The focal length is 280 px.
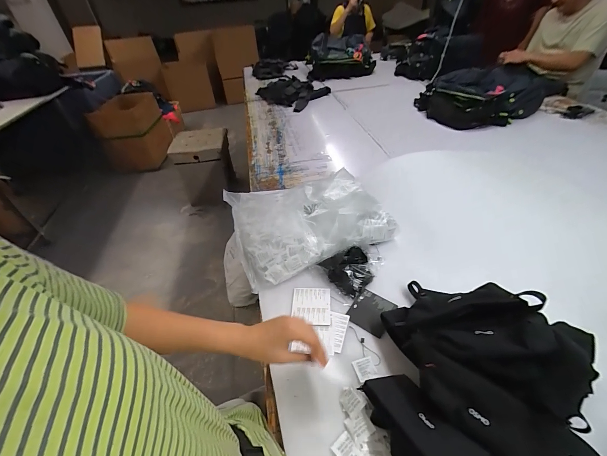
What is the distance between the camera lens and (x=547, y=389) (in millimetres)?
379

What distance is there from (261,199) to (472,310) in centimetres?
62.6

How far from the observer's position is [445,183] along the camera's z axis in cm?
108.3

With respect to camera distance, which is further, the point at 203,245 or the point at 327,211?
the point at 203,245

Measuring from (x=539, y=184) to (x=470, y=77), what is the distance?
0.902m

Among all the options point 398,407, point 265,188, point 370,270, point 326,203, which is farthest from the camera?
point 265,188

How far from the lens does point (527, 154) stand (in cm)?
149.6

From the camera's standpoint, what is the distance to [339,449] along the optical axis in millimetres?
444

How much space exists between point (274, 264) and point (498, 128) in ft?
4.944

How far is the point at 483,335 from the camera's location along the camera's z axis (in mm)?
459

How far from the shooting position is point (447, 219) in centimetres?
111.6

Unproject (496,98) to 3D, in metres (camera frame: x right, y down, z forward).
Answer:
(1.041, -0.694, 1.480)

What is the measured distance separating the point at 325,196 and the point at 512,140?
4.184 ft

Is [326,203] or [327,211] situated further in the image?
[326,203]

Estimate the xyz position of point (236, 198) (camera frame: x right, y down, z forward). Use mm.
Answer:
(-213, -95, 873)

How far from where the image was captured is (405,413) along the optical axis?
1.451 feet

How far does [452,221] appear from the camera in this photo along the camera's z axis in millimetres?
1116

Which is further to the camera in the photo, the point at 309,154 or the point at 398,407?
the point at 309,154

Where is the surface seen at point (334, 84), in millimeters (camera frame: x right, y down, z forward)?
(277, -1292, 2485)

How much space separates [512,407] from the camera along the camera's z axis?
0.393 metres

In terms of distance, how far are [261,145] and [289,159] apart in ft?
0.664

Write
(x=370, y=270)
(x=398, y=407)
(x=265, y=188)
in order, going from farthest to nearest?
(x=265, y=188), (x=370, y=270), (x=398, y=407)

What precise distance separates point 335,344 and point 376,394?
0.424ft
